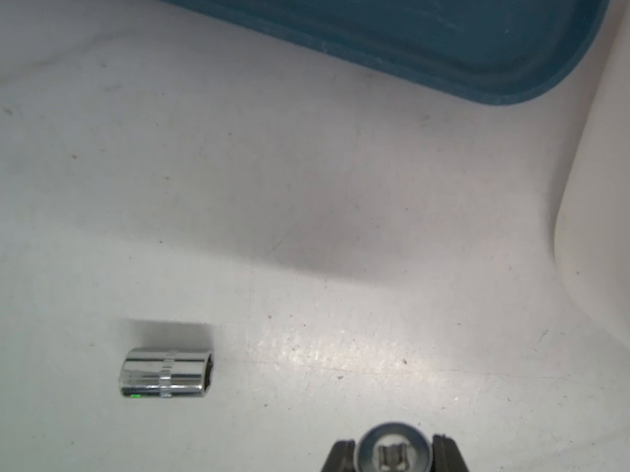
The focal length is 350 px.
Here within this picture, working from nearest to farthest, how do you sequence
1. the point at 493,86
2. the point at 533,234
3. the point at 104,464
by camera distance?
1. the point at 493,86
2. the point at 533,234
3. the point at 104,464

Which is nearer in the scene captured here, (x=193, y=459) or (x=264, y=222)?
(x=264, y=222)

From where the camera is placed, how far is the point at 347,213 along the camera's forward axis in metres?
0.13

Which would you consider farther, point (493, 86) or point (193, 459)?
point (193, 459)

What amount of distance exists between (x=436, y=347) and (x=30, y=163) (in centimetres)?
14.9

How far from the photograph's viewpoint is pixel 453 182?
0.12m

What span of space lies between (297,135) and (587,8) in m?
0.10

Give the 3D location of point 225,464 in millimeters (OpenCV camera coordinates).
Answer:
(-35, 90, 155)

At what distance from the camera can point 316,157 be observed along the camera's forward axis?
122 mm

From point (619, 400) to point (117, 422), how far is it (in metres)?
0.23

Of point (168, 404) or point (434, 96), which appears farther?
point (168, 404)

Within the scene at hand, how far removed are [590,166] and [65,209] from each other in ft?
0.57

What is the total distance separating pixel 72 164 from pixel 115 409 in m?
0.08

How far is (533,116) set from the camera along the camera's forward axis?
119 mm

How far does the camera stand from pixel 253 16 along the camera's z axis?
100 mm

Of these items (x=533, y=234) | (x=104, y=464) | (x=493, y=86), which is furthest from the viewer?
(x=104, y=464)

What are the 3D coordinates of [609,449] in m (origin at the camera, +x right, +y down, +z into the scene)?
(0.163, 0.111, 0.166)

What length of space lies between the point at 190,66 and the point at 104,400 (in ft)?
0.37

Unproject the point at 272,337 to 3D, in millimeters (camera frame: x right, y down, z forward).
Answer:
(-15, 37, 140)

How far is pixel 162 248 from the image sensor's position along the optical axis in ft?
0.42

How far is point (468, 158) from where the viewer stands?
0.12 m

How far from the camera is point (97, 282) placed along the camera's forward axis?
5.20 inches

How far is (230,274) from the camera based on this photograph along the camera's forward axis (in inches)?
5.22
